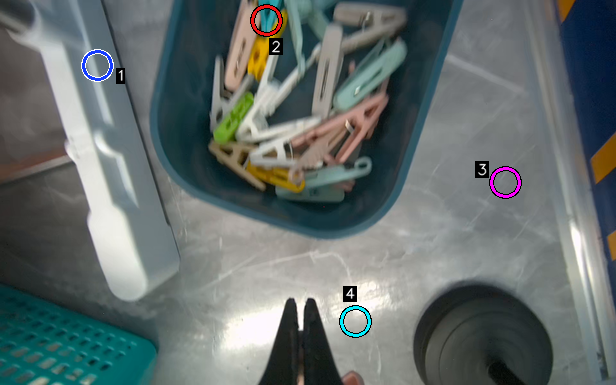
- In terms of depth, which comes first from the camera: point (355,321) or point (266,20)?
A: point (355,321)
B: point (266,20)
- B
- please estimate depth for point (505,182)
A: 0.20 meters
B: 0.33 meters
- A
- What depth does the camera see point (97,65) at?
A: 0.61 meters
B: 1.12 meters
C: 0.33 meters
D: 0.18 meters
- D
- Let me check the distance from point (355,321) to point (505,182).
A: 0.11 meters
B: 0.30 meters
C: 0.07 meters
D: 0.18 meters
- D
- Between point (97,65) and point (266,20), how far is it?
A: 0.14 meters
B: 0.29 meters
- A
